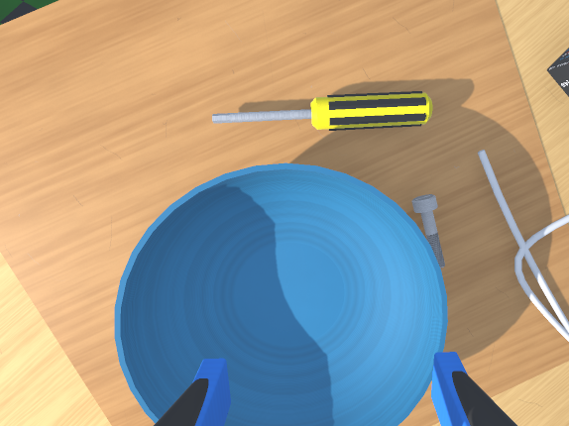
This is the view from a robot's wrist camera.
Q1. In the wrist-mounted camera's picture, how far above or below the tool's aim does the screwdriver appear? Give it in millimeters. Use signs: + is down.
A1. -63

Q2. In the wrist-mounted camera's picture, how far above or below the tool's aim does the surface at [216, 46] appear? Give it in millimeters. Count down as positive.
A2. -100

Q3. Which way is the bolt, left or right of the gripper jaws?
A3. right

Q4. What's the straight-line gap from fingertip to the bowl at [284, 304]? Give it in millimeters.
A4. 148

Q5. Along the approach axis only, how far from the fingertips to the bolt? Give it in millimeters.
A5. 138

